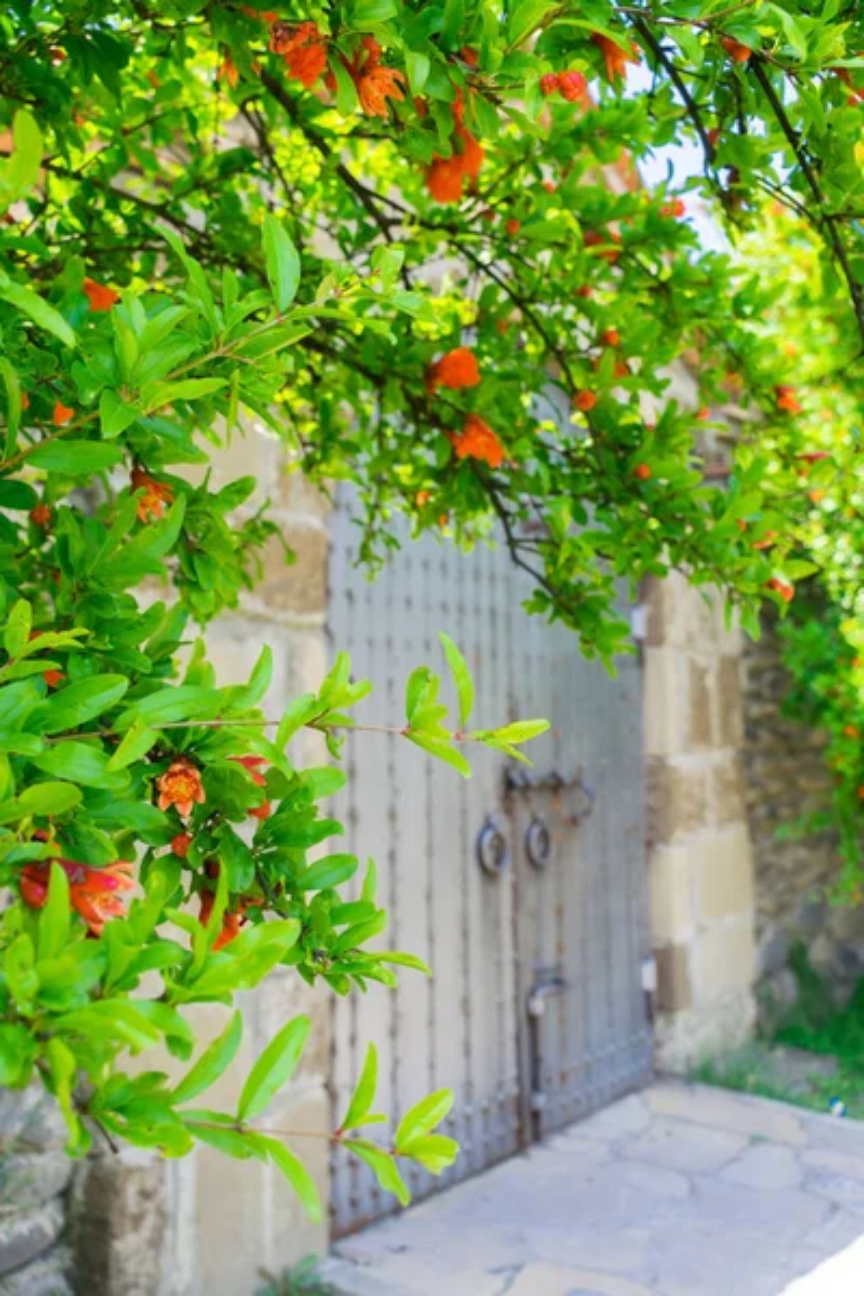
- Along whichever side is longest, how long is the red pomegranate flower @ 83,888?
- Approx. 5.0 cm.
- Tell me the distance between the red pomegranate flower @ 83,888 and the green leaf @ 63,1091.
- Approx. 9.8 cm.
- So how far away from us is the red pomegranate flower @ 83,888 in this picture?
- Approx. 82.5 cm.
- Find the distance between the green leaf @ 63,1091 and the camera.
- Approx. 76.5 cm.
